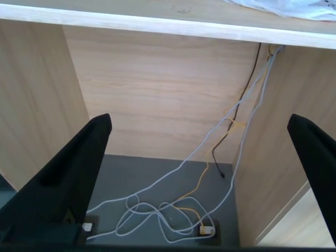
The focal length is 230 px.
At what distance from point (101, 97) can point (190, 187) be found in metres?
0.616

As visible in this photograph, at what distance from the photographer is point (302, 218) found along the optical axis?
26.69 inches

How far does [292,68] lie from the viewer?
27.46 inches

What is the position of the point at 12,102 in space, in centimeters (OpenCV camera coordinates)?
(-40.8, -6.1, 66.6)

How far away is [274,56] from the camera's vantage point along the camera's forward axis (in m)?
0.803

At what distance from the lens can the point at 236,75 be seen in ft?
3.013

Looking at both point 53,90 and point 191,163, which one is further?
point 191,163

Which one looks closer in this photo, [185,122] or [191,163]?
[185,122]

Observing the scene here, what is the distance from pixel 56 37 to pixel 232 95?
0.681 meters

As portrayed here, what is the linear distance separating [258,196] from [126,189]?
648mm

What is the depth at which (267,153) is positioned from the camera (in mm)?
831

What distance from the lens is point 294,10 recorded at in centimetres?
26.7

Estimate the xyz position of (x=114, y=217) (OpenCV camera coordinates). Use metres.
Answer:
(-0.247, 0.434, 1.125)

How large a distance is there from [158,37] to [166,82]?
184 mm

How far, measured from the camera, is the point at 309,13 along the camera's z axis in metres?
0.264

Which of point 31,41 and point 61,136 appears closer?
point 31,41

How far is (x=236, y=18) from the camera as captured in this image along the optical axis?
0.270 m

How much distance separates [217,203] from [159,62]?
28.63 inches

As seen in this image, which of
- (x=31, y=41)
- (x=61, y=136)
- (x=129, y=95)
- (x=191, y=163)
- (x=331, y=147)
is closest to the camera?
(x=331, y=147)

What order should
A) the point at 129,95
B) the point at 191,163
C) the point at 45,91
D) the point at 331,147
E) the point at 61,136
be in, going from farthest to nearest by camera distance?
the point at 191,163 > the point at 129,95 > the point at 61,136 > the point at 45,91 > the point at 331,147

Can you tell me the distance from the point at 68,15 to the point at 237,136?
99.7cm

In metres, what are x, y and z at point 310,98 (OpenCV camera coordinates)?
(0.367, -0.070, 0.593)

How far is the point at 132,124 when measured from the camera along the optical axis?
1.169 m
